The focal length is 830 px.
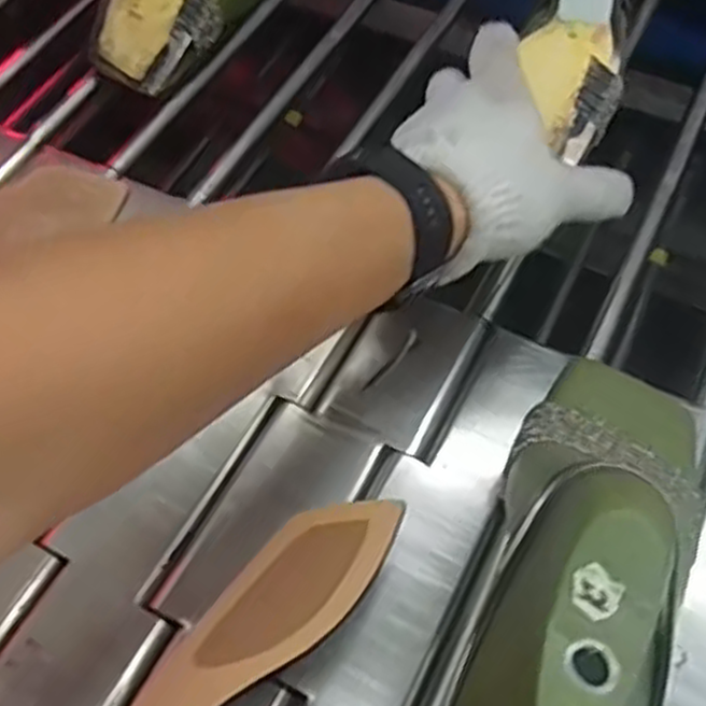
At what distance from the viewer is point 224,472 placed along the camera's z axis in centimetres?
42.2

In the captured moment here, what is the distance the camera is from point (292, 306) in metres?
0.299

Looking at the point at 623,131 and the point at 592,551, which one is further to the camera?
the point at 623,131

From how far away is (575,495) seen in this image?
0.955 ft

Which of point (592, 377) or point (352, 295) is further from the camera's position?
point (592, 377)

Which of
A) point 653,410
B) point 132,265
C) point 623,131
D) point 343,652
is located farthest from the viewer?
point 623,131

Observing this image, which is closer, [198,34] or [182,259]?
[182,259]

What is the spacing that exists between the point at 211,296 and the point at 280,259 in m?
0.033

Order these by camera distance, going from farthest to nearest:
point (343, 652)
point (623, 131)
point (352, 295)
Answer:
1. point (623, 131)
2. point (343, 652)
3. point (352, 295)

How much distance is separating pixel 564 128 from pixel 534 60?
0.045 meters

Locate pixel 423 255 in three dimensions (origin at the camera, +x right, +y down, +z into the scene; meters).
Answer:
(0.030, -0.042, 0.360)

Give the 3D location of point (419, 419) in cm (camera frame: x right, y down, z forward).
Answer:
(3.4, 3.5, 43.9)

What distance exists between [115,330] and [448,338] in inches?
10.06

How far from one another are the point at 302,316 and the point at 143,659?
0.585 ft

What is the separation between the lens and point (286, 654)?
305mm

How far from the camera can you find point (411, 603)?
38.0cm

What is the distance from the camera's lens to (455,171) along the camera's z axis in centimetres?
36.7

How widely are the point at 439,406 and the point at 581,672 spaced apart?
0.702 feet

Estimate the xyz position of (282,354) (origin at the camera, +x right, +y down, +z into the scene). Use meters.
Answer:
(-0.028, 0.001, 0.321)

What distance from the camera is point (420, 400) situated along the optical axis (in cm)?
44.4

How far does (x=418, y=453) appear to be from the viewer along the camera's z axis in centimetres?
43.0

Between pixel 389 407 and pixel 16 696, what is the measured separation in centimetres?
23.3

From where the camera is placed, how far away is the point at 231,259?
0.898 feet
